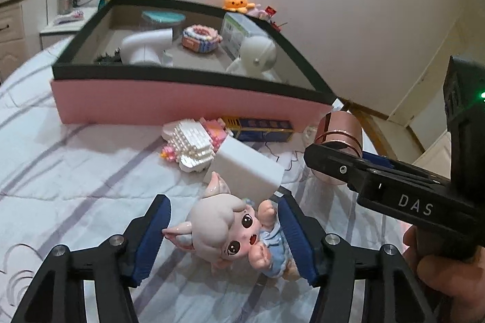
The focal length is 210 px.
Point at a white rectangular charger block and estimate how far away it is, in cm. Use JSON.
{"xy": [251, 175], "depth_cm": 14.1}
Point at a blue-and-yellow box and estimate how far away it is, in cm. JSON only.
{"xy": [247, 129], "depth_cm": 19.4}
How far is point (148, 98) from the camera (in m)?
0.16
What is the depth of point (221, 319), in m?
0.10
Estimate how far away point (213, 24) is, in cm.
33.0
